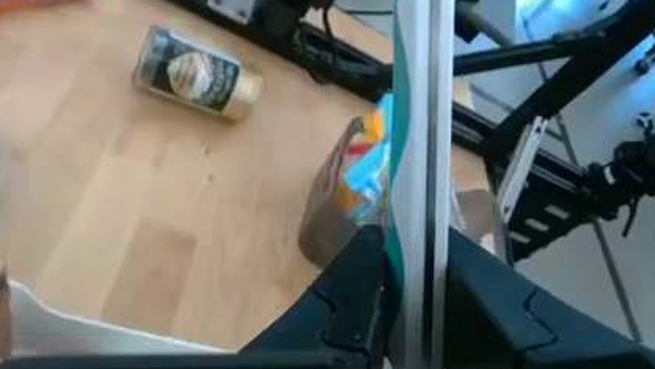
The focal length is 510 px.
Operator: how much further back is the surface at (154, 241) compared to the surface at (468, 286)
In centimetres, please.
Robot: 33.8 centimeters
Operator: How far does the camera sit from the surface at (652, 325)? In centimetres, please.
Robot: 228.4 centimeters
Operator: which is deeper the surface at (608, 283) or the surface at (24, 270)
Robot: The surface at (608, 283)
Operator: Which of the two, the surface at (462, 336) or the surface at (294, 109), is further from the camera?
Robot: The surface at (294, 109)
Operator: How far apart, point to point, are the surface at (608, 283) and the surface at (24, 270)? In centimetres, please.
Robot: 250.4 centimeters
